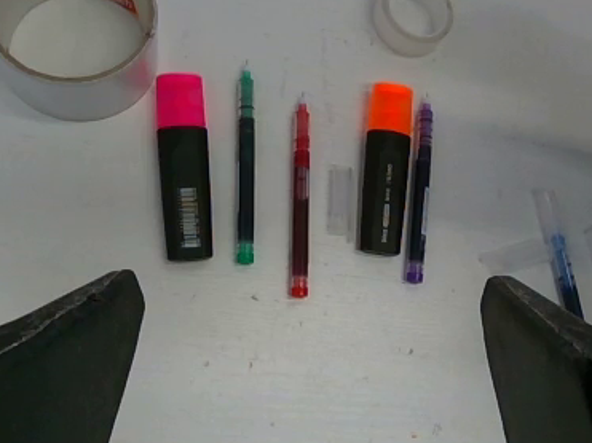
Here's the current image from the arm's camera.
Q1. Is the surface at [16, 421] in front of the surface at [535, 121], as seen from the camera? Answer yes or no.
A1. yes

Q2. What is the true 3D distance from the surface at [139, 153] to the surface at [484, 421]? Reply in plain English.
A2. Roughly 247 mm.

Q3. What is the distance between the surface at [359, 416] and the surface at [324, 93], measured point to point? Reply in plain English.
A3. It's about 192 mm.

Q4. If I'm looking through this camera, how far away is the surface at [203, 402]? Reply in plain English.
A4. Looks like 327 mm.

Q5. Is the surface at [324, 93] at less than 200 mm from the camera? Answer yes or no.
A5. no

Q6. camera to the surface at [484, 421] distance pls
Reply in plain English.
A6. Depth: 354 mm.

